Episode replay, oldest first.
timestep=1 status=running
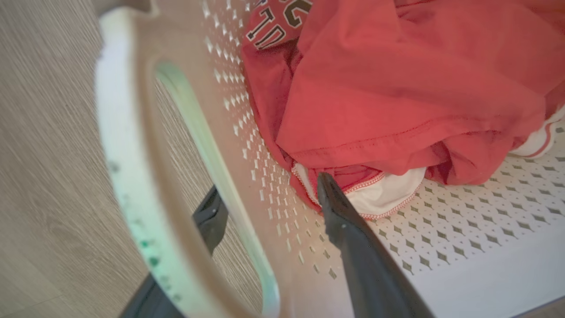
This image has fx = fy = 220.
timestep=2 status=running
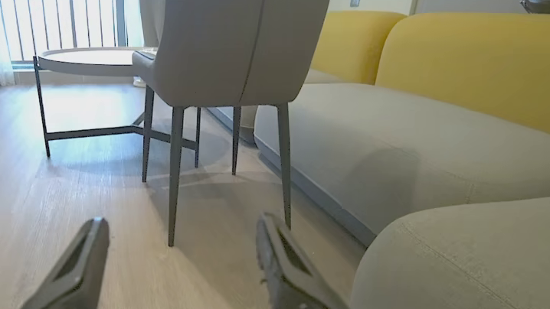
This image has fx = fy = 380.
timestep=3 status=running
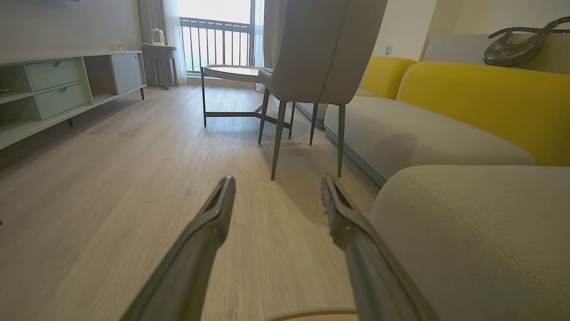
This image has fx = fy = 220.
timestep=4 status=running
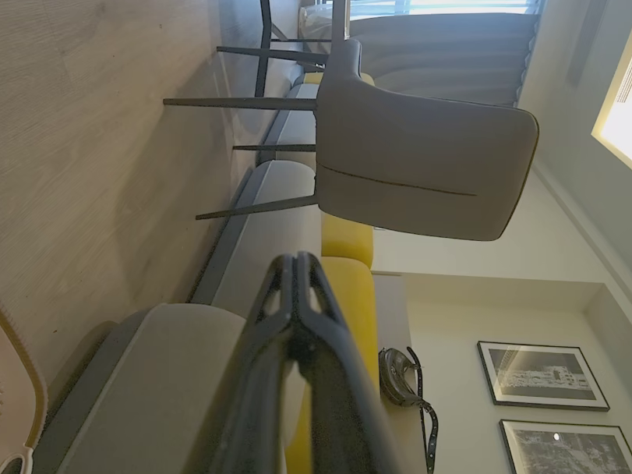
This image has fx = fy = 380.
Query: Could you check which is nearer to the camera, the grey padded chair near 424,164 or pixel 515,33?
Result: the grey padded chair near 424,164
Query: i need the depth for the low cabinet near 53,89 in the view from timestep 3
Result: ~123.1 centimetres
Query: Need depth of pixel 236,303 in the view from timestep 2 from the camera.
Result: ~87.6 centimetres
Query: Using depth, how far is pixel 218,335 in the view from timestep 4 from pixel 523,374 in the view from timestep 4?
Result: ~242.4 centimetres
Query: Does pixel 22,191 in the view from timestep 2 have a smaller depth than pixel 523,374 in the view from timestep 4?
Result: yes
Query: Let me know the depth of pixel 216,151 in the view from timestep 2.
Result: ~184.8 centimetres
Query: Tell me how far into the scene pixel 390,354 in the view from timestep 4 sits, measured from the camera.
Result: ~205.1 centimetres
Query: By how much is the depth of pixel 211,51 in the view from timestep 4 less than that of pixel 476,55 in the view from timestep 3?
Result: 26.9 centimetres
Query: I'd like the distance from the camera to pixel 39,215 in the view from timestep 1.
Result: ~22.9 centimetres
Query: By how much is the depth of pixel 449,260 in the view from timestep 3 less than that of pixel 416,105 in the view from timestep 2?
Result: 95.0 centimetres
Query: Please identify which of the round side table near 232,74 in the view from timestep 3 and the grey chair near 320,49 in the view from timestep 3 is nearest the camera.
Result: the grey chair
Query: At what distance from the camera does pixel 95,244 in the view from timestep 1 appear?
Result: ~24.4 centimetres
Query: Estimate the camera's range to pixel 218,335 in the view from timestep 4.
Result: ~70.6 centimetres
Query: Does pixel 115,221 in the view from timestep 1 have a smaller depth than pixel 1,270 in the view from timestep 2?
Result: yes
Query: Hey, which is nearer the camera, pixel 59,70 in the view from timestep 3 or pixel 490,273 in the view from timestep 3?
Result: pixel 490,273 in the view from timestep 3
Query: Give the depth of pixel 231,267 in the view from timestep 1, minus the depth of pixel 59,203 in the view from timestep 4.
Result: -37.9 centimetres
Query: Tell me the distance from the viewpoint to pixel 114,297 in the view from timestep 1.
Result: ~27.2 centimetres
